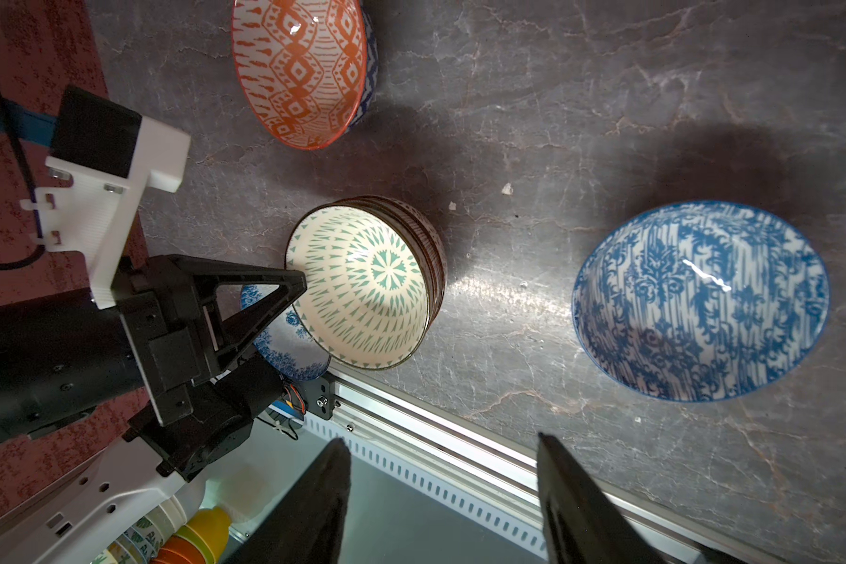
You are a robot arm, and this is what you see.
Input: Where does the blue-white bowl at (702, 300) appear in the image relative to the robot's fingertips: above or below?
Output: Above
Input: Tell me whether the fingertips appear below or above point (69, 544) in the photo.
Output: Above
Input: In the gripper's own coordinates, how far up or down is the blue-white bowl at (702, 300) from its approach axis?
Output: Down: 22 millimeters
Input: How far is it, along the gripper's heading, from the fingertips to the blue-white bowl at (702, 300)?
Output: 124 millimeters
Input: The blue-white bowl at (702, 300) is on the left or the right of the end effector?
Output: Right
